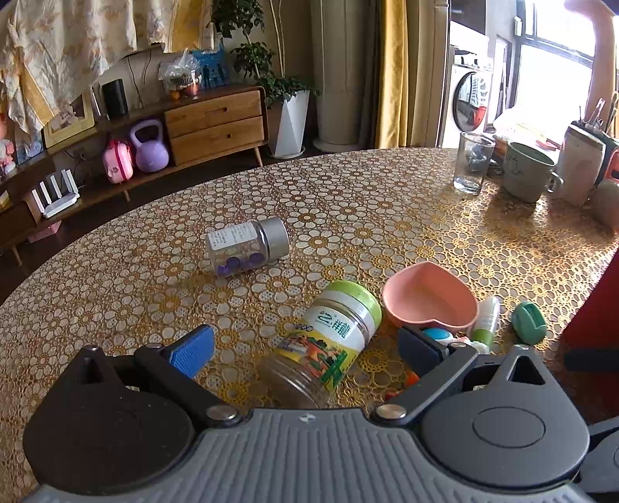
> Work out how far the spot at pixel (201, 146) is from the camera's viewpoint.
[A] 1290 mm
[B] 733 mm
[A] 1290 mm
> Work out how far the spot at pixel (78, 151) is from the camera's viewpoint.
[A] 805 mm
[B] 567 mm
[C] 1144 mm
[C] 1144 mm
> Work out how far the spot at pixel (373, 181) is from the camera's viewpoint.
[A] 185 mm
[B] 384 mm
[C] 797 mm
[B] 384 mm
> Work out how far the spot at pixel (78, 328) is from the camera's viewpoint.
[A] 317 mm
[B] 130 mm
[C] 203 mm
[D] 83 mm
[C] 203 mm
